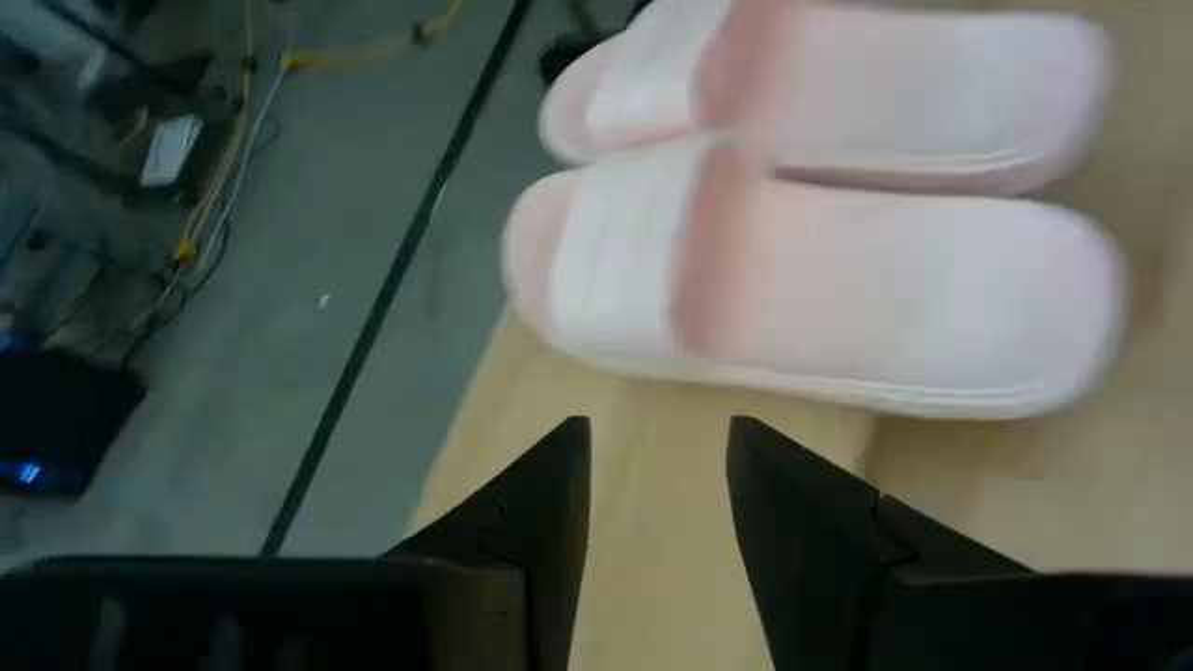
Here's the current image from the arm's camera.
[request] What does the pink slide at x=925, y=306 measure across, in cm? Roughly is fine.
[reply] 8 centimetres.
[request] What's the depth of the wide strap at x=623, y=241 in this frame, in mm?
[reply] 243 millimetres.
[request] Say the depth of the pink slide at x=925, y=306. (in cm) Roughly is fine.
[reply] 21 centimetres.
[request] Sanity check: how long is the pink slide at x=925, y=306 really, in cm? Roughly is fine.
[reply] 24 centimetres.
